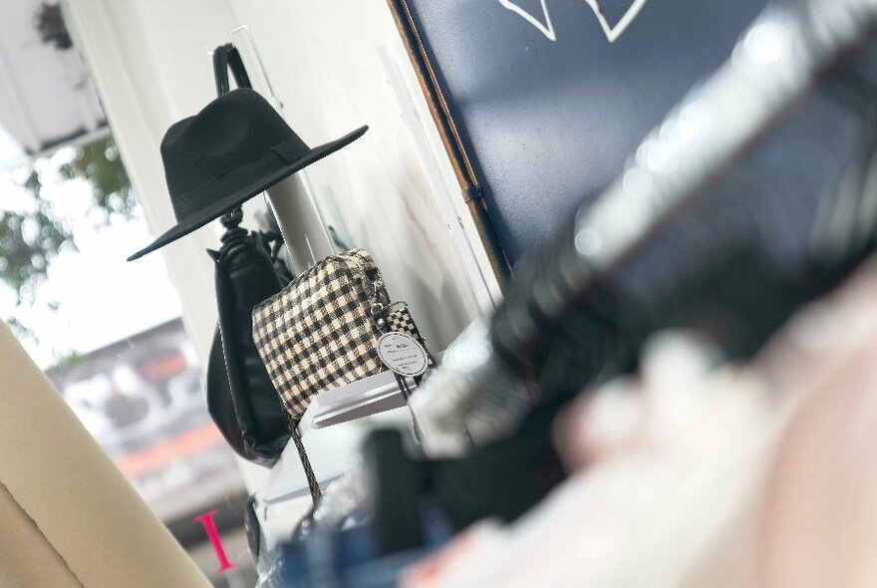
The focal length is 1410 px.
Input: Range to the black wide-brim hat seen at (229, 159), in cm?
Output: around 179.4 cm
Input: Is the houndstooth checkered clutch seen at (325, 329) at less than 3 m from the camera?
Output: yes
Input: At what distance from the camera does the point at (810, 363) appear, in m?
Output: around 0.829 m
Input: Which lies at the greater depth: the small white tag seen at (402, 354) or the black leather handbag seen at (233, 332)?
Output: the black leather handbag
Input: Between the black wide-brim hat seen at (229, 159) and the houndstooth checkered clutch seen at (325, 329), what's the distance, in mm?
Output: around 278 mm
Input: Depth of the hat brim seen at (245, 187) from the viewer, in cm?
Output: around 176.8 cm
